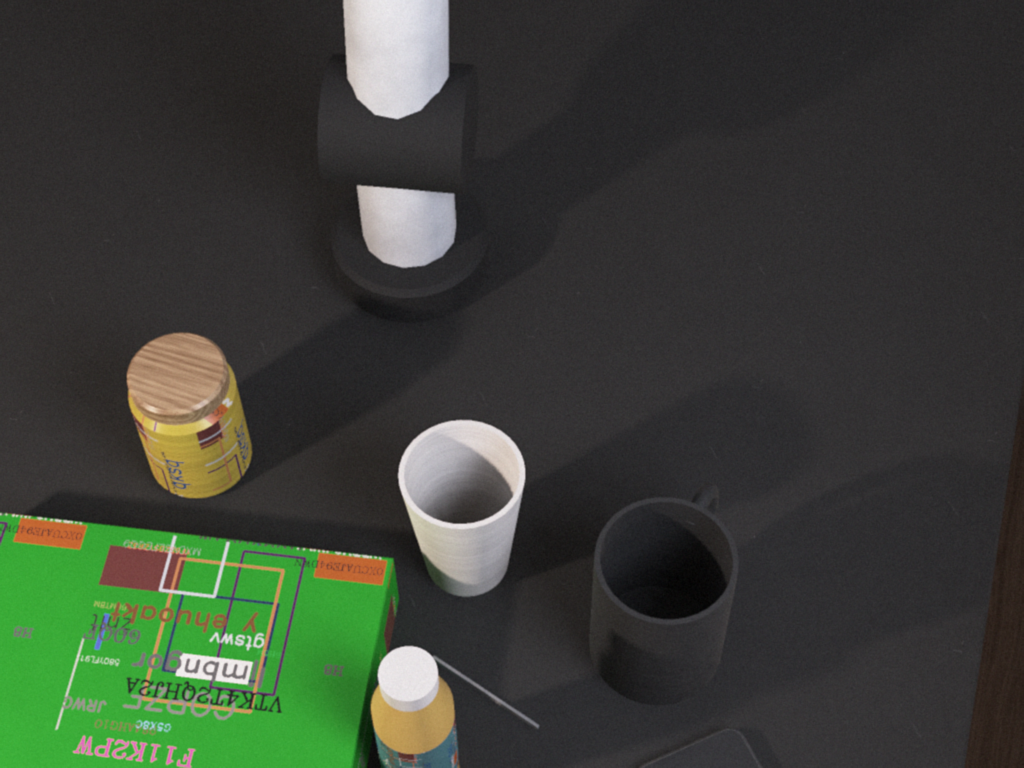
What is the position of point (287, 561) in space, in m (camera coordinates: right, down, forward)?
(-0.128, 0.102, 1.023)

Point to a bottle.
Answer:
[413, 713]

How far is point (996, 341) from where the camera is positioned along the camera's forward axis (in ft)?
3.828

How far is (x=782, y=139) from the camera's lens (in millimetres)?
1266

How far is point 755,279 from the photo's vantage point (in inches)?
47.13

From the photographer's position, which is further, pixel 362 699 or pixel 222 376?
pixel 222 376

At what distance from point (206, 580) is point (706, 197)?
449 mm

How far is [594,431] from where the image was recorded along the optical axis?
1131 millimetres

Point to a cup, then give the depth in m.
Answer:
(463, 492), 1.064 m

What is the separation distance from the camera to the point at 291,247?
1216 mm

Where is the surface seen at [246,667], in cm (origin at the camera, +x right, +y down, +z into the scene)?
(-14.6, 15.6, 98.6)

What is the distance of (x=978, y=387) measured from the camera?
1.147 m

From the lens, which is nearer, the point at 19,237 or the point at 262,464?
the point at 262,464

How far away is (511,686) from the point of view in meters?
1.034

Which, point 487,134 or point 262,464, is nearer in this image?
point 262,464

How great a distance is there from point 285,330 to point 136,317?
100 millimetres

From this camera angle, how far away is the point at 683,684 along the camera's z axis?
100.9cm

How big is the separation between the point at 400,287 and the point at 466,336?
5.6 cm

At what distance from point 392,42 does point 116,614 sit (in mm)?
359
